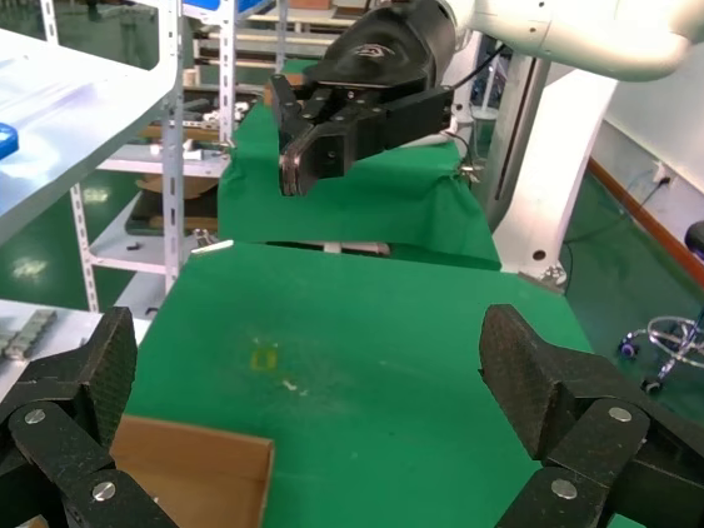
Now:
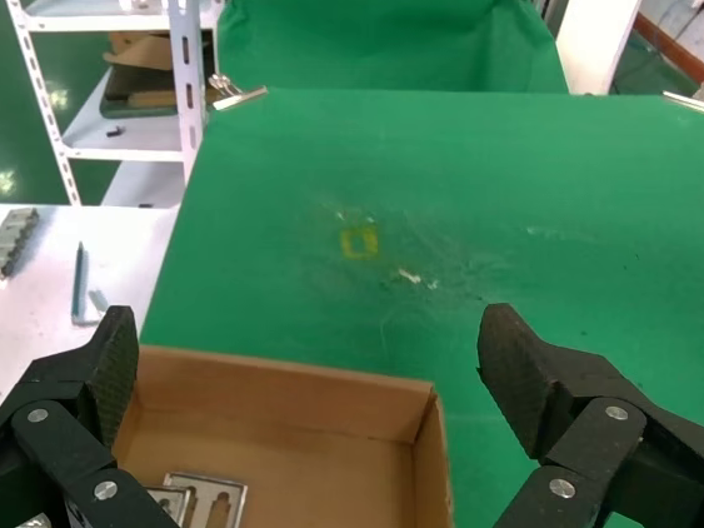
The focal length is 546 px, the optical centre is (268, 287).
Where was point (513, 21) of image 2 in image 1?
[452, 196]
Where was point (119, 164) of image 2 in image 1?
[134, 274]
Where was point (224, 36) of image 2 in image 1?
[224, 188]
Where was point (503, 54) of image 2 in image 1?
[444, 220]
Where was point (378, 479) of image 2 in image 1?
[225, 505]
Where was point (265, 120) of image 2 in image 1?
[225, 266]
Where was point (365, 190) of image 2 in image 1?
[278, 324]
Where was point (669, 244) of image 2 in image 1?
[475, 381]
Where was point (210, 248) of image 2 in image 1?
[163, 353]
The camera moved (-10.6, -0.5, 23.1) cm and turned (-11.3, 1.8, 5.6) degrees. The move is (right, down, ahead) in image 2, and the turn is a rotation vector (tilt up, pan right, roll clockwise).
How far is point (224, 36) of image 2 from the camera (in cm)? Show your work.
Match in image 1: (224, 188)
Lens distortion: small
Corrected for the turn = (224, 188) rotated by (11.3, -1.8, -5.6) degrees = (188, 77)
Shift in y = 77 - 36 = 41 px
Pixels from centre = 77 - 287 = -210 px
Depth = (focal length * move down - pixels from centre * move ahead) / shift = (546 * (-0.5) - (-210) * 23.1) / 41 = (-273 - (-4851)) / 41 = 4578 / 41 = 111.7 cm
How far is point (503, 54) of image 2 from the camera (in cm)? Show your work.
Match in image 1: (444, 220)
Lens distortion: small
Corrected for the turn = (444, 220) rotated by (11.3, -1.8, -5.6) degrees = (420, 91)
Shift in x = 420 - 503 = -83 px
Pixels from centre = 420 - 268 = 152 px
Depth = (focal length * move right - pixels from centre * move ahead) / shift = (546 * (-10.6) - 152 * 23.1) / (-83) = (-5787.6 - 3511.2) / (-83) = -9298.8 / (-83) = 112.0 cm
